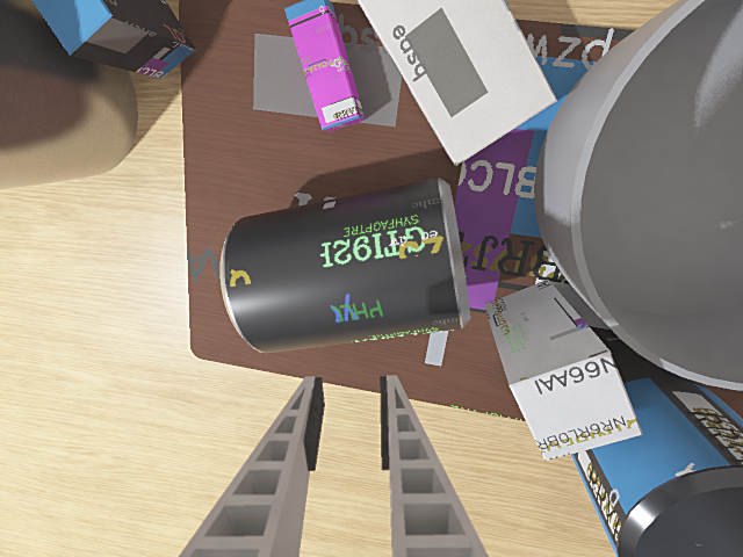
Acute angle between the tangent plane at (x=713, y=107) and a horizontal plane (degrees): 0
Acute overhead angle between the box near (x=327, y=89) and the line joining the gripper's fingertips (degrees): 74
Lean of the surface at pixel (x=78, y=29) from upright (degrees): 90
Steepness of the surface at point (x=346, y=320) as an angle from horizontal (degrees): 22
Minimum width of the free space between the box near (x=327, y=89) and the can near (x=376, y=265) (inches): 1.4
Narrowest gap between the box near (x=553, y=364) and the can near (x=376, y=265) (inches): 0.6
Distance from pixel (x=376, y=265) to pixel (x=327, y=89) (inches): 3.8
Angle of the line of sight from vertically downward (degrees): 20
